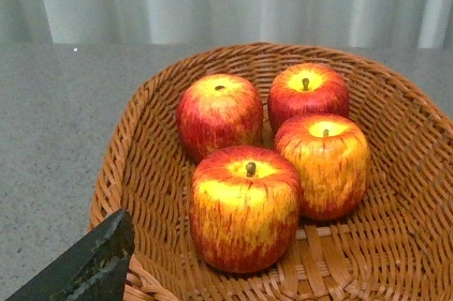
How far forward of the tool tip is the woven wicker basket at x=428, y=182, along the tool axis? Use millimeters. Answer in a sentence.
Ignoring sideways offset, the woven wicker basket at x=428, y=182 is ahead of the fingertips along the gripper's axis by 160 millimeters.

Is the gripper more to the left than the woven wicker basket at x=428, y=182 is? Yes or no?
yes

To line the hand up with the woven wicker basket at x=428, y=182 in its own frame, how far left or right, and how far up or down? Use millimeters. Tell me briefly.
You'd move 104 millimeters right and 115 millimeters down.

